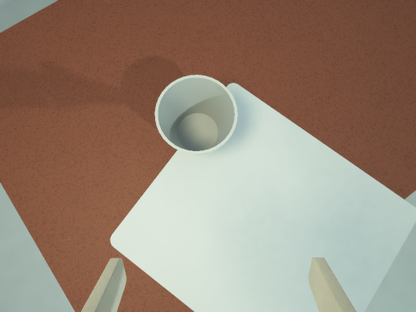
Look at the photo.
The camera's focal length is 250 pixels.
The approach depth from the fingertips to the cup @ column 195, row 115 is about 24.3 centimeters.
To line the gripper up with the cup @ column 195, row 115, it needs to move 2.4 centimeters left.
